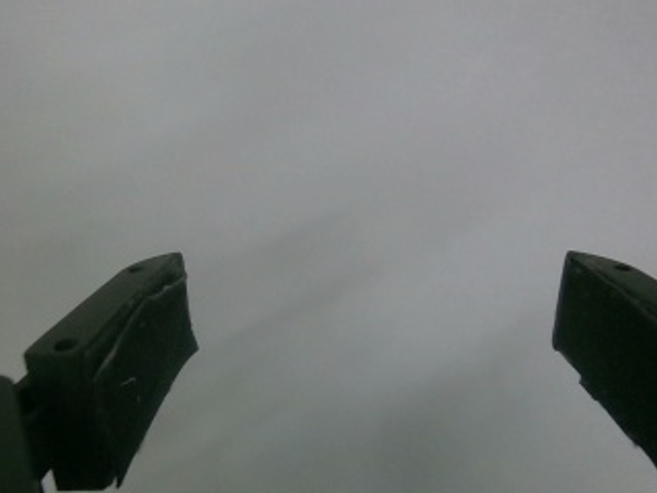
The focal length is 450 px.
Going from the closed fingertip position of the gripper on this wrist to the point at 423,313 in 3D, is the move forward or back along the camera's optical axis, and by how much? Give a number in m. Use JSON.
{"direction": "forward", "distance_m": 0.046}

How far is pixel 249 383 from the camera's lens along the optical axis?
5.67 inches

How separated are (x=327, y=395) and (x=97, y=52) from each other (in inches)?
6.10

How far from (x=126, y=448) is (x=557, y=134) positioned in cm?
19.5

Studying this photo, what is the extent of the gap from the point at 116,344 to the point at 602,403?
3.46 inches

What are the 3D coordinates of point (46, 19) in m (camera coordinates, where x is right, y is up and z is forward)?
(-0.110, 0.089, 0.173)

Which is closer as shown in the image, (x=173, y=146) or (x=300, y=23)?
(x=173, y=146)

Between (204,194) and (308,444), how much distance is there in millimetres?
93

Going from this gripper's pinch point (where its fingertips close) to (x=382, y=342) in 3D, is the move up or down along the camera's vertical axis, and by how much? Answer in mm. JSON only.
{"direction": "down", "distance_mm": 25}

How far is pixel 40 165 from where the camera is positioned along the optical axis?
15.5cm

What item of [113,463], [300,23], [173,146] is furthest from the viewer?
[300,23]

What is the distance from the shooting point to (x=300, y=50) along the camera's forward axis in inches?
7.28

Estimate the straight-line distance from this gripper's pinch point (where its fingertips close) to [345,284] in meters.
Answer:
0.045

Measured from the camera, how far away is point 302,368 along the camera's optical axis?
0.485ft

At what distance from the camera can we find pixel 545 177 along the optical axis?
0.183 metres

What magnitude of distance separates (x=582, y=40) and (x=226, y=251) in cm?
19.2

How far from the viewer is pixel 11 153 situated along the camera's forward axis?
0.509 feet

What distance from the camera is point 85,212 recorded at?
0.153 metres

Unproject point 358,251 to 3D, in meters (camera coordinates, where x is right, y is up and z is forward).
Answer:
(0.011, -0.002, 0.163)

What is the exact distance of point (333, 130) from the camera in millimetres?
176

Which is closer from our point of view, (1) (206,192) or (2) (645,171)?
(1) (206,192)

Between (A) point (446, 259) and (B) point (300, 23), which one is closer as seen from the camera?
(A) point (446, 259)

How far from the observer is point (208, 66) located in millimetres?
176

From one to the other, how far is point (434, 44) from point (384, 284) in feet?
0.367

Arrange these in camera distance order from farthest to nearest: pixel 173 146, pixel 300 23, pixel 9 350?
pixel 300 23
pixel 173 146
pixel 9 350

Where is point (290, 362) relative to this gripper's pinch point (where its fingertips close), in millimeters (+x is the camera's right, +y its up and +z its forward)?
(-22, -31, 34)

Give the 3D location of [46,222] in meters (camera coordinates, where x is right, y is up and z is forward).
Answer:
(-0.095, 0.008, 0.150)
